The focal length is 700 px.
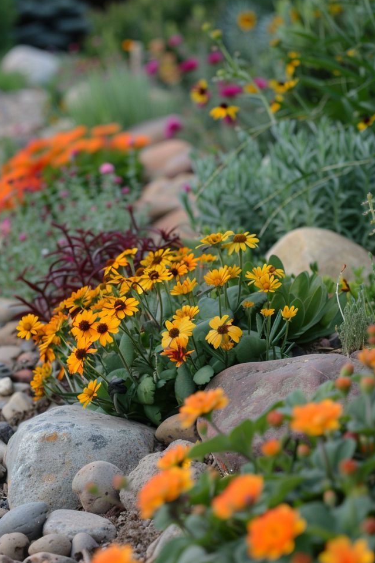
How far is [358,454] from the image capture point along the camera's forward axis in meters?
1.43

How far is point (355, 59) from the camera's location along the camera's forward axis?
349 cm

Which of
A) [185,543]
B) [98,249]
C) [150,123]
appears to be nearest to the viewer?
[185,543]

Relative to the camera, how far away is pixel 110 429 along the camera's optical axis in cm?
220

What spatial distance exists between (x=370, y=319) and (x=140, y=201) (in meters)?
2.70

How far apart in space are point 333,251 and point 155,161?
268cm

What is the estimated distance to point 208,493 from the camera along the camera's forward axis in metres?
1.40

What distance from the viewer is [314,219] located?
336 cm

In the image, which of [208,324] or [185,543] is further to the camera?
[208,324]

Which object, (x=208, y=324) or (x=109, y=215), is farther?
(x=109, y=215)

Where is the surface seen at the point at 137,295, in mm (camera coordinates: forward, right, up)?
(2230, -159, -43)

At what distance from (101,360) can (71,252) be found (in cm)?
71

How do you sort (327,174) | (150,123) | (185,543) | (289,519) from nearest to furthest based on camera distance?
(289,519)
(185,543)
(327,174)
(150,123)

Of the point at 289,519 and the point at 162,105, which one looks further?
the point at 162,105

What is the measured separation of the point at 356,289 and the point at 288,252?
581 millimetres

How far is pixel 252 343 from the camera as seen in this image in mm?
2238

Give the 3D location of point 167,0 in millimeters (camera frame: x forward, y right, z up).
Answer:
(9879, -283, 3979)

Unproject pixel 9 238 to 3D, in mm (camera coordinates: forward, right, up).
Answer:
(4077, -1038, 254)

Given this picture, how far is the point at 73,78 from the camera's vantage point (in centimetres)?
952

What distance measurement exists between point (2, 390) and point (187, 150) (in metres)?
2.96

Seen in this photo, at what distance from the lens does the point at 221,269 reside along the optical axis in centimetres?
205

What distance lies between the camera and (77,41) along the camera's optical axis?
14718mm

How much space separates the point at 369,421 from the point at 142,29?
30.2 feet
